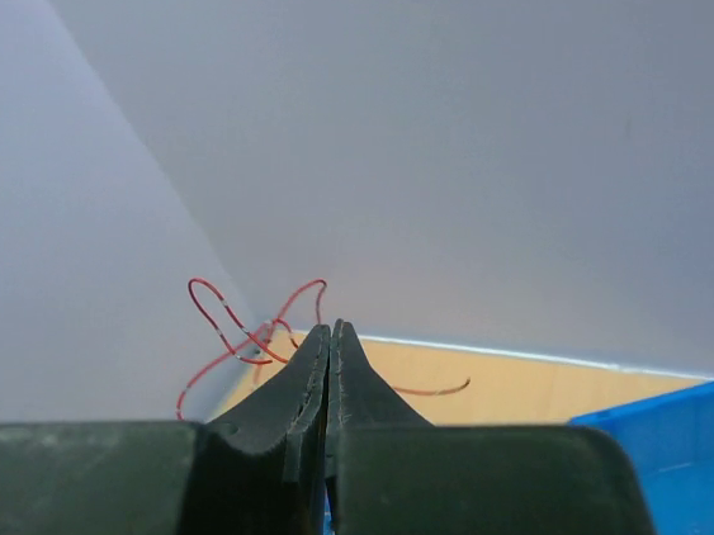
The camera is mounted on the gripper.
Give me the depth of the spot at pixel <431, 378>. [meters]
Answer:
0.726
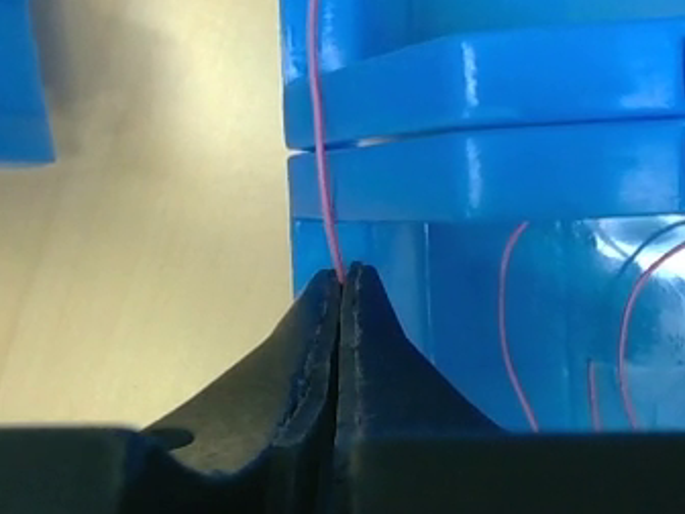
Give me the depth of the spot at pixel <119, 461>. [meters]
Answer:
0.034
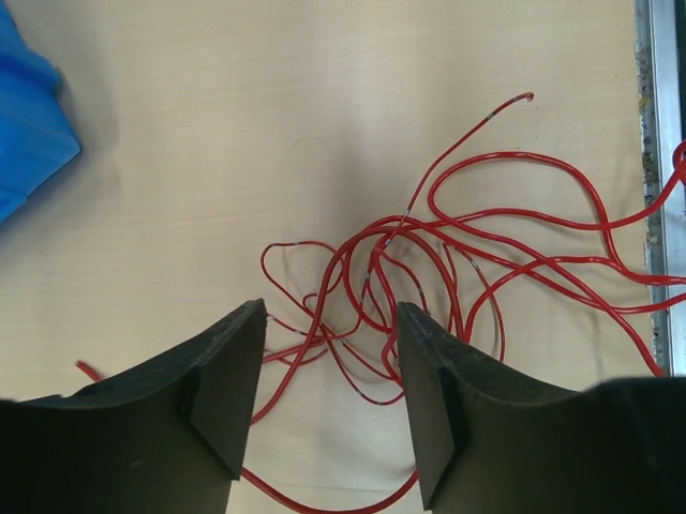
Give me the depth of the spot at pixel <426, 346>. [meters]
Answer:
0.100
